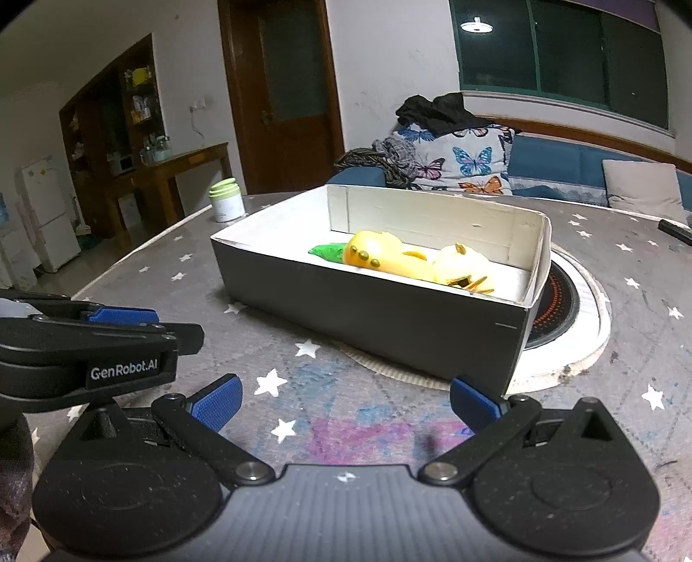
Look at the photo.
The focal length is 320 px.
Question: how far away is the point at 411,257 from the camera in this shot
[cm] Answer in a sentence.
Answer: In this image, the depth of the point at 411,257 is roughly 20.7 centimetres.

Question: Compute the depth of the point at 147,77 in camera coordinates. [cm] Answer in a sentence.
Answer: The camera is separated from the point at 147,77 by 210.5 centimetres.

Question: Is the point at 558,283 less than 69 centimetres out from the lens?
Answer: Yes.

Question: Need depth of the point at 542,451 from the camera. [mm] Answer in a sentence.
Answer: Along the camera's viewing axis, the point at 542,451 is 54 millimetres out.

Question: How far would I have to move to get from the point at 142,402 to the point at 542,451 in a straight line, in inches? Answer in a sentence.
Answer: The distance of the point at 142,402 from the point at 542,451 is about 10.3 inches.

